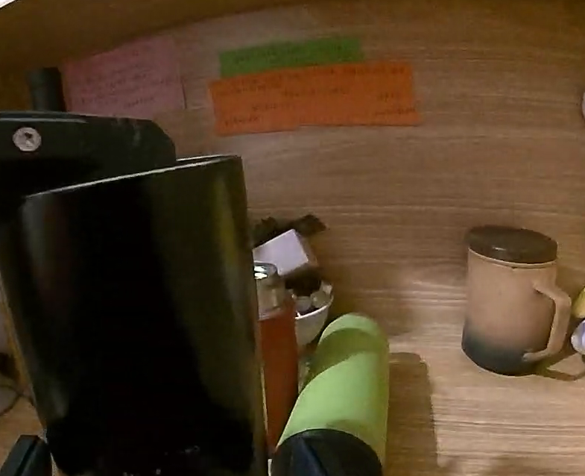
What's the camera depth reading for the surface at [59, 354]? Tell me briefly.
The depth is 81 mm.
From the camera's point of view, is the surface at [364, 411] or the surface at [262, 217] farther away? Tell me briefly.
The surface at [262, 217] is further away.
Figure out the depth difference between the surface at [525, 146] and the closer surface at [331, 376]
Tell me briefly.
The surface at [525, 146] is farther by 131 mm.
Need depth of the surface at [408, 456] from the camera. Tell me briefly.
The surface at [408, 456] sits about 288 mm away.
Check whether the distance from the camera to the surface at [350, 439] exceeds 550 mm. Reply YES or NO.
NO
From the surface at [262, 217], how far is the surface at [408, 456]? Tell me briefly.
roughly 291 mm
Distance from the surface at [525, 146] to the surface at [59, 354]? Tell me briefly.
They're about 454 mm apart.
